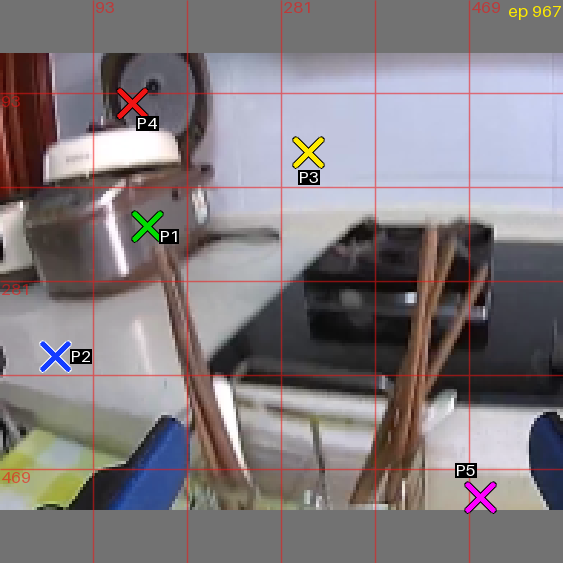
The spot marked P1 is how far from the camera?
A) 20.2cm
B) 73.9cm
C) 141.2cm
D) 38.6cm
B
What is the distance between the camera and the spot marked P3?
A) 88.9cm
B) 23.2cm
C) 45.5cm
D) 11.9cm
A
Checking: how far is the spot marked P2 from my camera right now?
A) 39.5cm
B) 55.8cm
B
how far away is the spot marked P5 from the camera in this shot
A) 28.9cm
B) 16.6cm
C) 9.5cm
A
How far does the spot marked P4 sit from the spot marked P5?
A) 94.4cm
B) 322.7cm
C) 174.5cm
A
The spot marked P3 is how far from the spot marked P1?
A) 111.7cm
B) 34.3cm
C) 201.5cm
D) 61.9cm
B
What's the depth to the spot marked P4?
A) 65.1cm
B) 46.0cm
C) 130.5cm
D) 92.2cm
D
